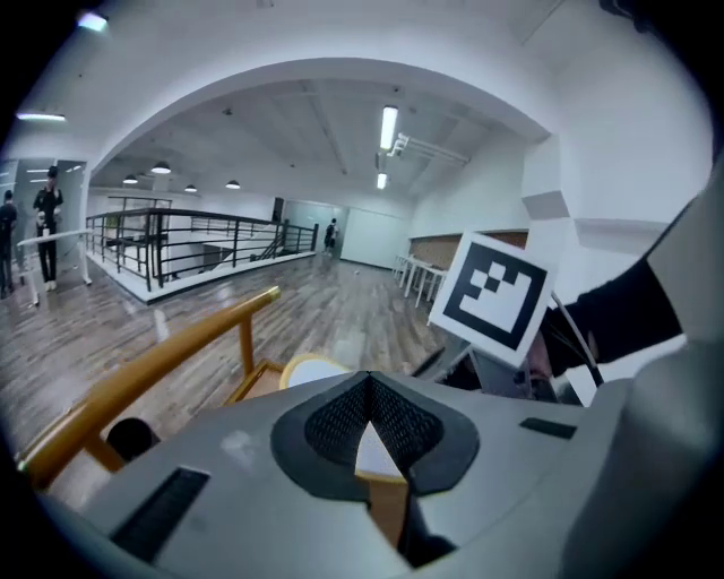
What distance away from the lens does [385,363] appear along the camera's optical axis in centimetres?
137.1

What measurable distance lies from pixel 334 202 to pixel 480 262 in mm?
6382

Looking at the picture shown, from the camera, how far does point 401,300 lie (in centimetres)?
322.8

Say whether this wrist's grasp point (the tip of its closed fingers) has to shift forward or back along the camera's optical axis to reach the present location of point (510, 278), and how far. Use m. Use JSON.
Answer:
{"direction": "back", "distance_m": 0.024}

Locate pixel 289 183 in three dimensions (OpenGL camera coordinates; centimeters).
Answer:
(-274.6, 375.4, -523.4)

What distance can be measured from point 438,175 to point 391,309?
371.2 centimetres

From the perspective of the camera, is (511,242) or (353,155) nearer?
(511,242)

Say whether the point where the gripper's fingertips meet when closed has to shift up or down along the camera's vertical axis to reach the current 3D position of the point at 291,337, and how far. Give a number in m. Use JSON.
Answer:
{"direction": "down", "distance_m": 0.377}

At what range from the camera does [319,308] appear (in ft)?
7.064

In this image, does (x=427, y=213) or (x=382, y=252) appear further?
(x=382, y=252)

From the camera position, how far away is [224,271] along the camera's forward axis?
7.688 ft

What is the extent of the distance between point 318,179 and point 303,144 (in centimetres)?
159.4

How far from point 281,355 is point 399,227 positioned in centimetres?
574.4

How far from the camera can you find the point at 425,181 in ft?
14.206

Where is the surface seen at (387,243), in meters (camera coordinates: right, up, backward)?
(0.758, 1.646, -6.046)

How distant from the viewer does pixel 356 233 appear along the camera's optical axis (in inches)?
235.05

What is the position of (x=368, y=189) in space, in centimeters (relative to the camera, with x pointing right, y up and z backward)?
(6.2, 349.9, -550.8)

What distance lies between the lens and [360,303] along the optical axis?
103.64 inches

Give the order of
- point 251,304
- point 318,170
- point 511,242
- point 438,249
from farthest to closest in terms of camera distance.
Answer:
point 318,170
point 438,249
point 511,242
point 251,304

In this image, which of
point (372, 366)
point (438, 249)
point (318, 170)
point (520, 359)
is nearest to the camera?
point (520, 359)

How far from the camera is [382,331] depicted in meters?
1.910

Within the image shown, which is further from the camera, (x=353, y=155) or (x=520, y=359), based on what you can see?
(x=353, y=155)

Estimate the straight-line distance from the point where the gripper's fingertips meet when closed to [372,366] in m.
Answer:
1.324

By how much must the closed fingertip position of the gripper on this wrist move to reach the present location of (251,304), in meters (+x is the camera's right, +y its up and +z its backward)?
(-0.183, 0.030, -0.123)

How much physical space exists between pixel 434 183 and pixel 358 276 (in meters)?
3.312

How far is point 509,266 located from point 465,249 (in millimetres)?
30

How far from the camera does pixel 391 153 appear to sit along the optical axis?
2.838 meters
